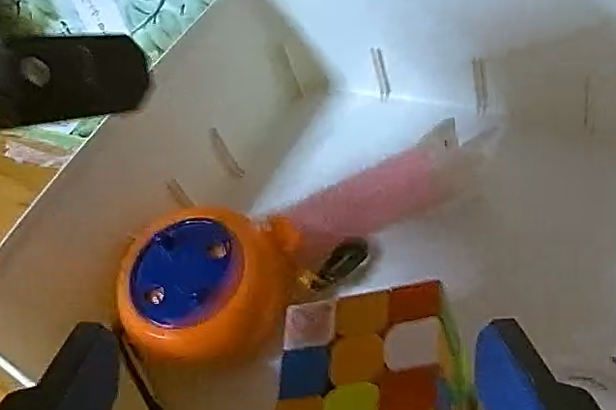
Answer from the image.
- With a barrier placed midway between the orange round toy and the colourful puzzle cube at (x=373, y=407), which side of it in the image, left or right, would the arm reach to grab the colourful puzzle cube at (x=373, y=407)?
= right
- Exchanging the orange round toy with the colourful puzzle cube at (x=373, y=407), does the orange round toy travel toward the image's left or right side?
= right
